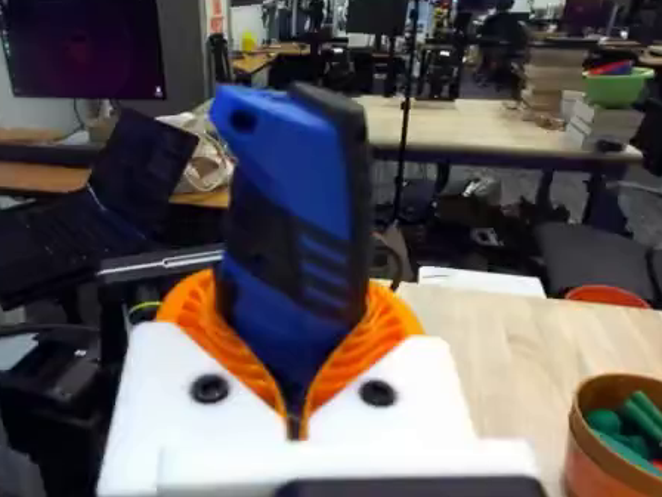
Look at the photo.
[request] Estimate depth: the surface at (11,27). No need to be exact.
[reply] It's roughly 1.7 m from the lens.
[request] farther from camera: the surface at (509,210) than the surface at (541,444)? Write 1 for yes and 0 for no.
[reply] 1
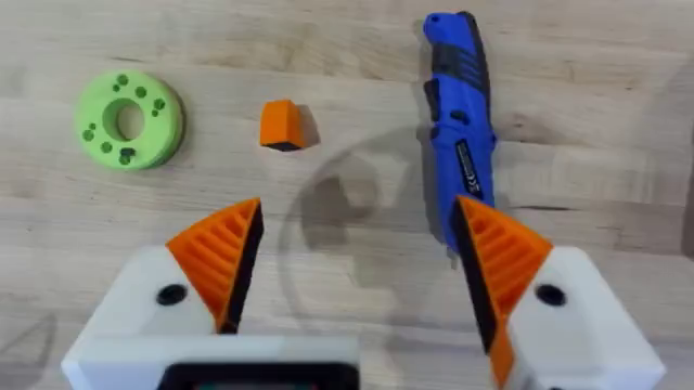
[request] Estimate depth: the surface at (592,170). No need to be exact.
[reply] It's roughly 0.4 m from the lens.
